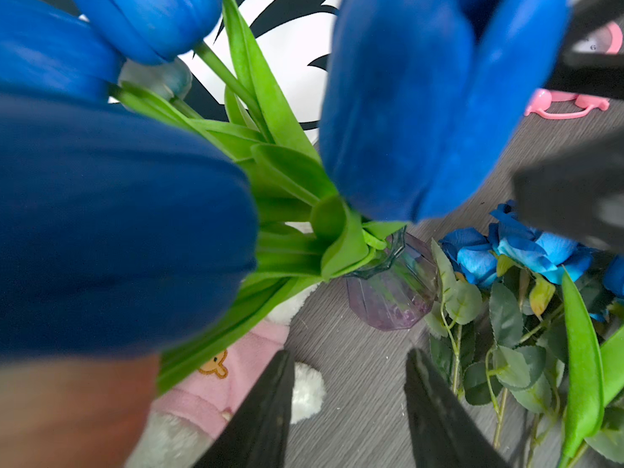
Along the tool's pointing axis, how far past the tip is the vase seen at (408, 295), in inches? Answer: Approx. 4.5 in.
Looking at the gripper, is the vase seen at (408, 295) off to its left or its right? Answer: Right.
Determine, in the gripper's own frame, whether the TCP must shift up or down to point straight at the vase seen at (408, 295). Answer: Down.
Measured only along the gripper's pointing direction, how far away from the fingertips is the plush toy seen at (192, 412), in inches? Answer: Approx. 3.1 in.
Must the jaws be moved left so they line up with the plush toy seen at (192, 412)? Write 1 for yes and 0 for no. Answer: 1
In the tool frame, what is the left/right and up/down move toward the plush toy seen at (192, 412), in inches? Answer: Left by 5.2 in, down by 6.7 in.
